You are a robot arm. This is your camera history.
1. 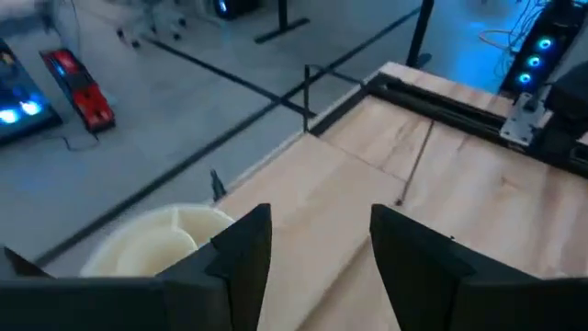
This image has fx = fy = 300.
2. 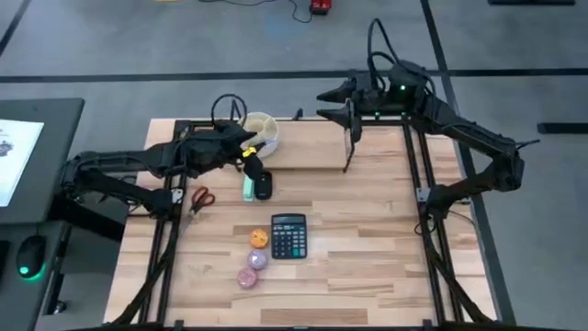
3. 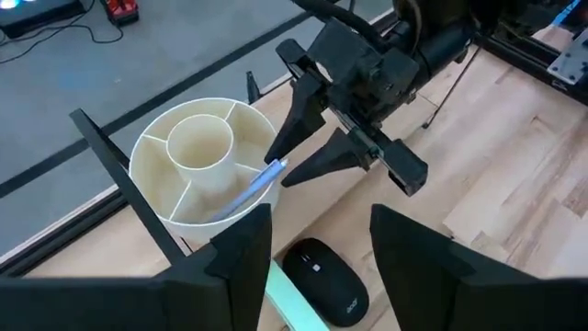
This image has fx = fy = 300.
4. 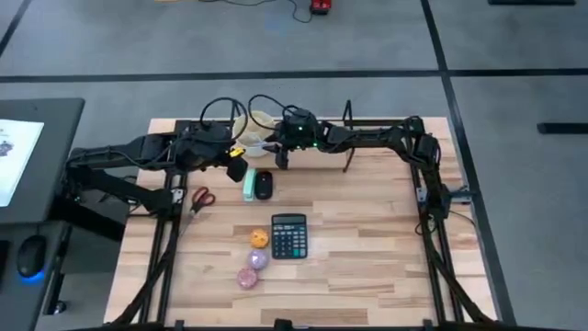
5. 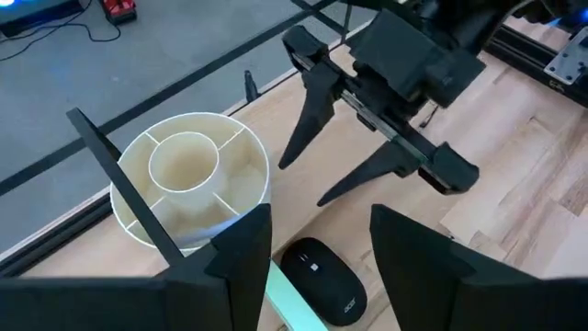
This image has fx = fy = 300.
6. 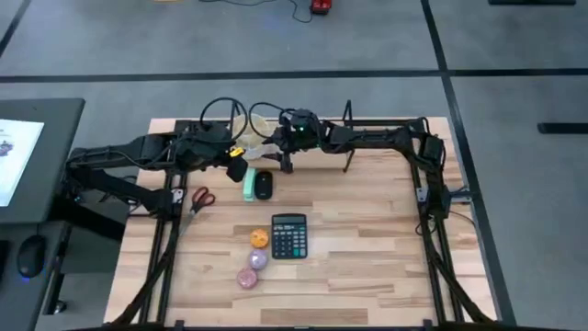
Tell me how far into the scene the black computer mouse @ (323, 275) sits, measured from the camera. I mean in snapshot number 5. That's 36.2 cm.
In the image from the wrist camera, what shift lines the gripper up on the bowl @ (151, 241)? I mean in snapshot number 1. I'd say 16.1 cm left and 12.1 cm down.
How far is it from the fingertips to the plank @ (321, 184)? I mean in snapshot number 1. About 39.4 cm.
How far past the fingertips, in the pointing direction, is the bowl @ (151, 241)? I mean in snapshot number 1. About 16.6 cm along the axis.
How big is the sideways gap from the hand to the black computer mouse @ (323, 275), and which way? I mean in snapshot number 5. Just about 2.3 cm right.
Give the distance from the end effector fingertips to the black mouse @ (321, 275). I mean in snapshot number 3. Something like 27.6 cm.
